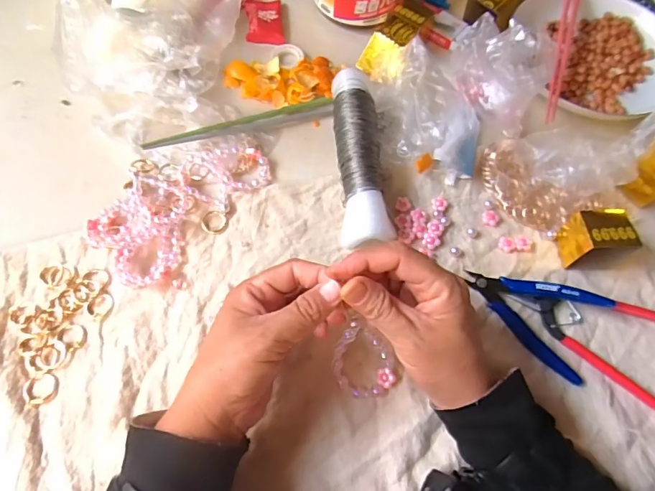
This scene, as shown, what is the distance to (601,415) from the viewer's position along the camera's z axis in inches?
13.61

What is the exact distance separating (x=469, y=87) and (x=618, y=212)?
0.200 metres

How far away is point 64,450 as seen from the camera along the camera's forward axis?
324 millimetres

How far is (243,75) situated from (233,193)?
0.509ft

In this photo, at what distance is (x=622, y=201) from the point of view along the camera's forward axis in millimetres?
434

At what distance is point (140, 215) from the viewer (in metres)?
0.391

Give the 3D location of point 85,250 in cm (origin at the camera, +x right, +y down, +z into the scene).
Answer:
(-21.5, 0.4, 39.2)

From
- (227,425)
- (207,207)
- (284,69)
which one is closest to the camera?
(227,425)

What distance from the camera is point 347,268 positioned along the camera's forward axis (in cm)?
28.8

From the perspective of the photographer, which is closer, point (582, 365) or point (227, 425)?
point (227, 425)

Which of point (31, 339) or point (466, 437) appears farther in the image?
point (31, 339)

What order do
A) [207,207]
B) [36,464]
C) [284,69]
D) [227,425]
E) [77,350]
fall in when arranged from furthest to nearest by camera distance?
[284,69] → [207,207] → [77,350] → [36,464] → [227,425]

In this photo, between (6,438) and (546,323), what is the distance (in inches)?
17.16

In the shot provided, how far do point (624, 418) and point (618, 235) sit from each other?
147 mm

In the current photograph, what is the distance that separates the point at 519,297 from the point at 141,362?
12.81 inches

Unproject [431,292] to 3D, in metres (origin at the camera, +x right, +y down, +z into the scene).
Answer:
(0.069, 0.031, 0.290)

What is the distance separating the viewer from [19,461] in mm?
317

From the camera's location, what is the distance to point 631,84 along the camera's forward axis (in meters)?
0.493

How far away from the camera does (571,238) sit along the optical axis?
402mm

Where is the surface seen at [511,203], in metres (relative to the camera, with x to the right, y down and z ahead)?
(0.178, -0.041, 0.425)

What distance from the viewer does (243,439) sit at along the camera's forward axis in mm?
296

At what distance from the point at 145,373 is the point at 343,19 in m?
0.434

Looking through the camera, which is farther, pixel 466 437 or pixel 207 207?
pixel 207 207
